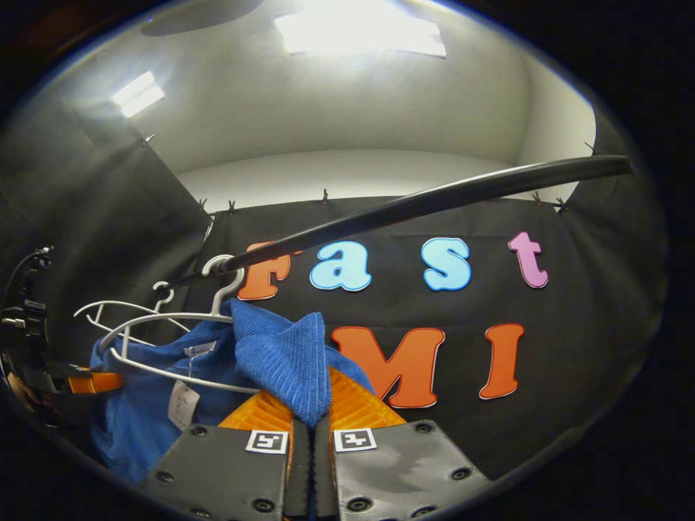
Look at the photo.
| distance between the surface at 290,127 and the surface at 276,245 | 218 centimetres. |
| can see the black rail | Yep. |
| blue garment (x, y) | 277,355 |
